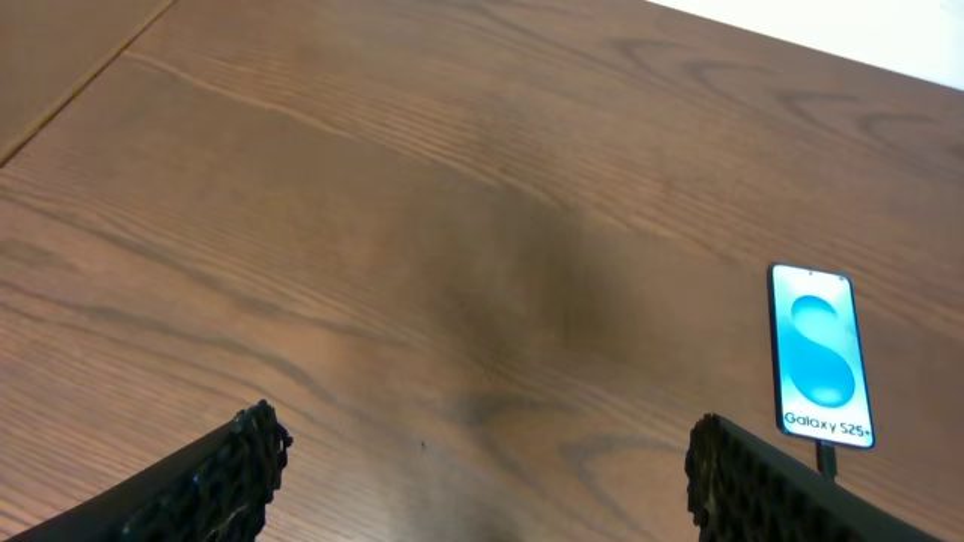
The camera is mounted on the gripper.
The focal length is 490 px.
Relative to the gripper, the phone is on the right.
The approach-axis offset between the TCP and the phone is 25 cm.
